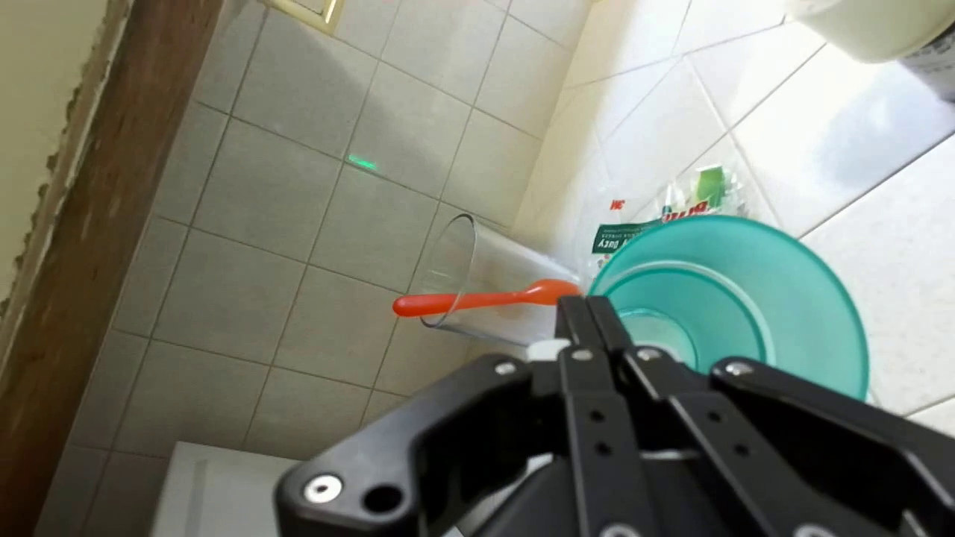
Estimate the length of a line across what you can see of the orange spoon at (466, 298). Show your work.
Actual size ≈ 14.7 cm
Endpoints: (392, 305), (577, 289)
Size in the image = √((577 - 392)² + (305 - 289)²) = 186 px
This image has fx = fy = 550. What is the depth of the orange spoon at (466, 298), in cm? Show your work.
Distance = focal length × actual size / size in the image = 550 × 14.7 / 186 = 43.5 cm
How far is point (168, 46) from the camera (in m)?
0.324
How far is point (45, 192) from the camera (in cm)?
20.3
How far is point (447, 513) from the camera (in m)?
0.103
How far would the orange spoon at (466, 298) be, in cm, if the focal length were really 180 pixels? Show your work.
Distance = focal length × actual size / size in the image = 180 × 14.7 / 186 = 14.2 cm
